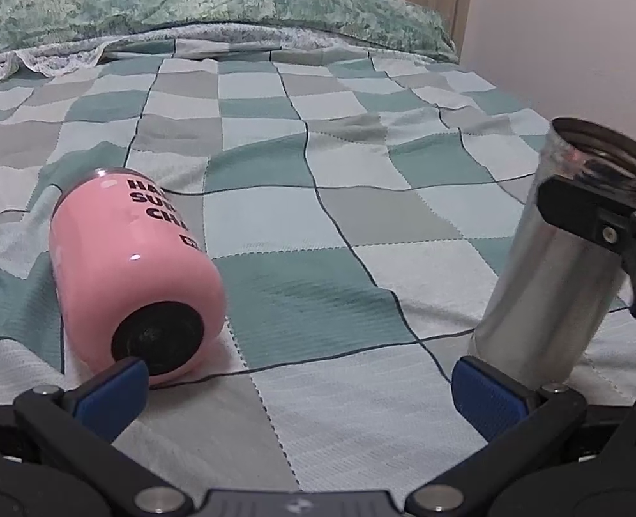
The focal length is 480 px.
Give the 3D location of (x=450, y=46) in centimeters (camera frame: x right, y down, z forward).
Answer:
(34.7, -54.5, 112.0)

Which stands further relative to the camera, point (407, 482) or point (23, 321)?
point (23, 321)

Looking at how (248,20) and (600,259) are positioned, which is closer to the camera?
(600,259)

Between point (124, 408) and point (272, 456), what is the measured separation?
10.3cm

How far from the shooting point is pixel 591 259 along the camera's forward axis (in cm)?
18.6

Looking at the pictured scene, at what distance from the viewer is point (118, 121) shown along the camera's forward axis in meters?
0.522

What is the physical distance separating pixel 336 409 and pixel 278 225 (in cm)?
17.9

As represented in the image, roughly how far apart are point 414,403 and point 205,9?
0.858 meters

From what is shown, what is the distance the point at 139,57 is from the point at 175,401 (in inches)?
28.97

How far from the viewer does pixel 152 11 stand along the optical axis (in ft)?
2.642

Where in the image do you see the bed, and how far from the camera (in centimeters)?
(304,200), 41.1 centimeters

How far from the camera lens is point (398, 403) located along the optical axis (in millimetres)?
238

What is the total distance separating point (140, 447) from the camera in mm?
188

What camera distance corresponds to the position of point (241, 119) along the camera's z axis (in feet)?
1.861

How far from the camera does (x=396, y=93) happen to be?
2.322 feet

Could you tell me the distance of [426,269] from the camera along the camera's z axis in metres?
0.337

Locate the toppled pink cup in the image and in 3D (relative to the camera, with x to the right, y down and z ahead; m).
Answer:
[135,273], at (-0.079, 0.007, 0.197)

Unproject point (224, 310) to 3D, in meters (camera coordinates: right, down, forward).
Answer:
(-0.046, 0.026, 0.234)

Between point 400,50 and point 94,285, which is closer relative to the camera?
point 94,285
